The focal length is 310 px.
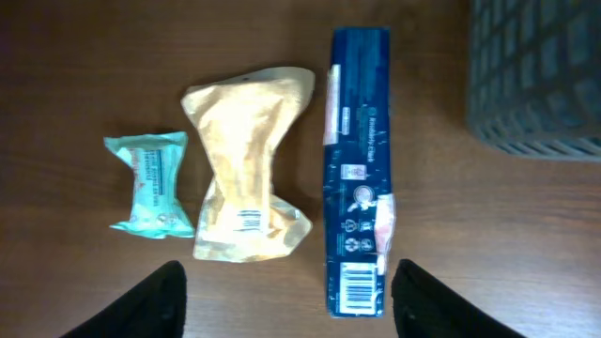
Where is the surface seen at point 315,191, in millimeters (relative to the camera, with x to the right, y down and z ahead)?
(16, 24, 352)

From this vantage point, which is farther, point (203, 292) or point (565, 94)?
point (203, 292)

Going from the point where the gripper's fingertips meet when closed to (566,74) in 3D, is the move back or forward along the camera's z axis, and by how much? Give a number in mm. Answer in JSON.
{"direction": "forward", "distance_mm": 79}

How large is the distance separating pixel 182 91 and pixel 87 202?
0.182 metres

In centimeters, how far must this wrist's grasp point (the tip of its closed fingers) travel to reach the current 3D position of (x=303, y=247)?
26.1

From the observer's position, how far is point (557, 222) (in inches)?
12.89

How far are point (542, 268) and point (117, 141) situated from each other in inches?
18.95

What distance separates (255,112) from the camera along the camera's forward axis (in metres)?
0.328

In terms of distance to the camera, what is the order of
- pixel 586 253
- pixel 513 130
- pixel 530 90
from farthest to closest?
pixel 586 253, pixel 513 130, pixel 530 90

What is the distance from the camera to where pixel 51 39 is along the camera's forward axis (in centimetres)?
39.1

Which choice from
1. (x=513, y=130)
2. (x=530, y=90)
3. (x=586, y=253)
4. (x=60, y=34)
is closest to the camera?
(x=530, y=90)

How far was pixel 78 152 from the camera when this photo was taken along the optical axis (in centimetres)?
38.1

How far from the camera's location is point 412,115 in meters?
0.346

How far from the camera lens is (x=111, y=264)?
371mm

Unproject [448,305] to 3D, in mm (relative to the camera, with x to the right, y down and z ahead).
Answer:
(32, 29, 65)

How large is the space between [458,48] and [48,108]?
1.671ft

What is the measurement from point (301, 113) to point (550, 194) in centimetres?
28.9

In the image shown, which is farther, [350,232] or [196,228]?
[196,228]

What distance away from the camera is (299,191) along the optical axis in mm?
354

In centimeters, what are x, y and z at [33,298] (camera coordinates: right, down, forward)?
(-33.5, 16.1, 37.8)

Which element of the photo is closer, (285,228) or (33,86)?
(285,228)

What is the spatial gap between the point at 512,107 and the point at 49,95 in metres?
0.514

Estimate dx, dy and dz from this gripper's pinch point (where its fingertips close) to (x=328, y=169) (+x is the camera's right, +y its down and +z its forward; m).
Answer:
(0.026, -0.034, 0.190)

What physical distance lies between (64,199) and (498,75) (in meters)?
0.499

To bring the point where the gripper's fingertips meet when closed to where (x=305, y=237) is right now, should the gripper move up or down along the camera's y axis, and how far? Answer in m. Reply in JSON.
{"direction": "down", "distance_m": 0.044}

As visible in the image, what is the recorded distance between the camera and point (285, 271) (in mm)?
351

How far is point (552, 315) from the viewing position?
1.064ft
